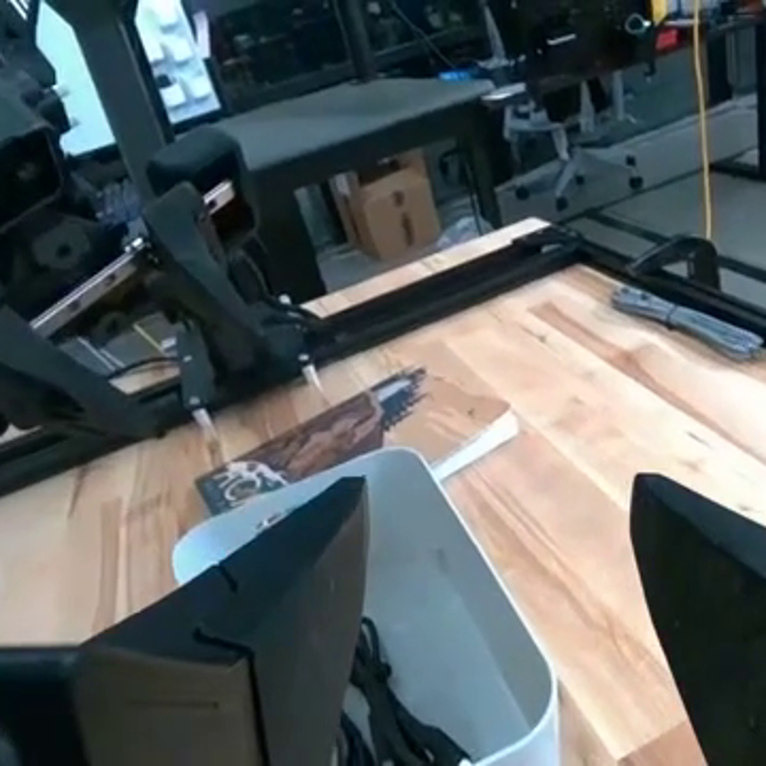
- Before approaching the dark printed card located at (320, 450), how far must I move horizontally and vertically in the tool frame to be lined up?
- 109 mm to the left and 182 mm down
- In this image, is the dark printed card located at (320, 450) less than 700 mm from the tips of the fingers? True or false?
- true
